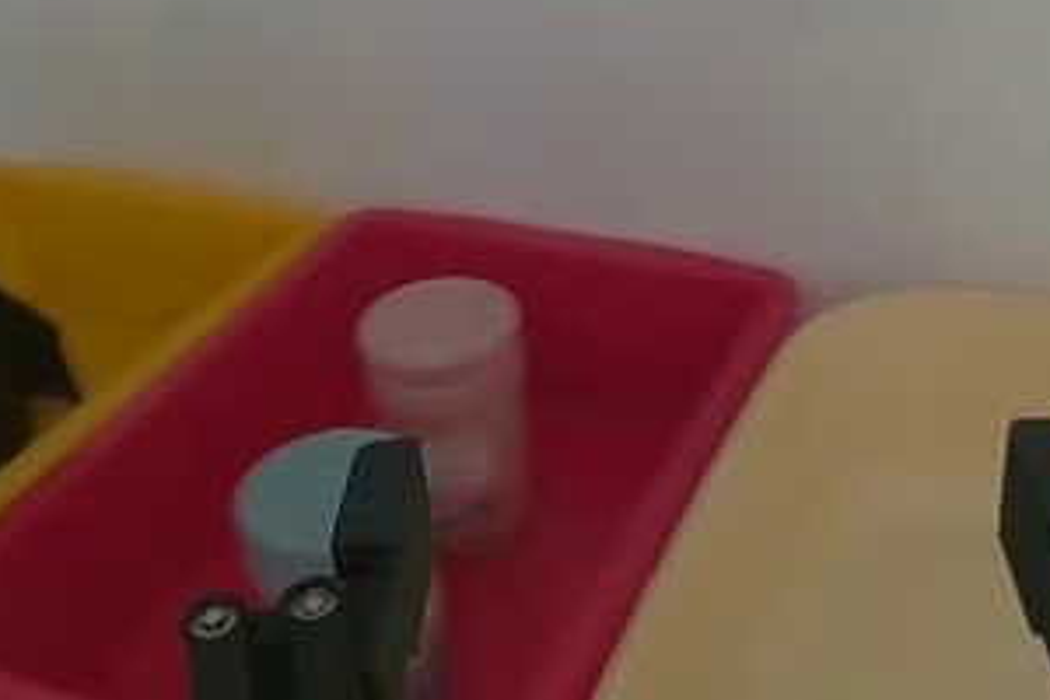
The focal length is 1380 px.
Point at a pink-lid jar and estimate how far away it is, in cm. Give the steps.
Position in the image: (439, 341)
Edge pixels: (438, 278), (447, 544)
Apparent span = √((447 − 438)² + (544 − 278)²) = 266 px
Physical span ≈ 8.6 cm
Distance = focal length × physical span / apparent span = 1380 × 8.6 / 266 = 44.6 cm
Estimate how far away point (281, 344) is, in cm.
48.0
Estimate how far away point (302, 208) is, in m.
0.556
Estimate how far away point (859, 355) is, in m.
0.447
